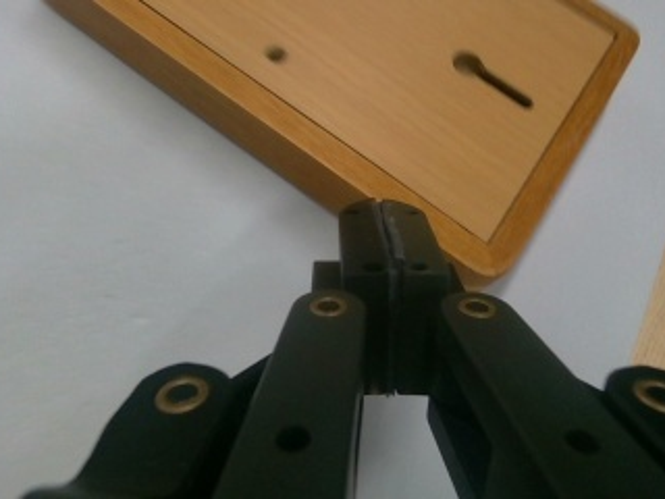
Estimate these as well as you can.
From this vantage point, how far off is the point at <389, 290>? 0.081 m.
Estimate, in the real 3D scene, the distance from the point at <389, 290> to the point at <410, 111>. 0.067 m.
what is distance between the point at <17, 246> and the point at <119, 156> 0.036 m.
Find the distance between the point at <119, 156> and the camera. 0.133 m.
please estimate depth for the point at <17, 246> 0.117 m.
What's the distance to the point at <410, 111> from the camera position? 0.128 m.
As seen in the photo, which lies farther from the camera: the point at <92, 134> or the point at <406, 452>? The point at <92, 134>.
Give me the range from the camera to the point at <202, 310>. 0.117 m.
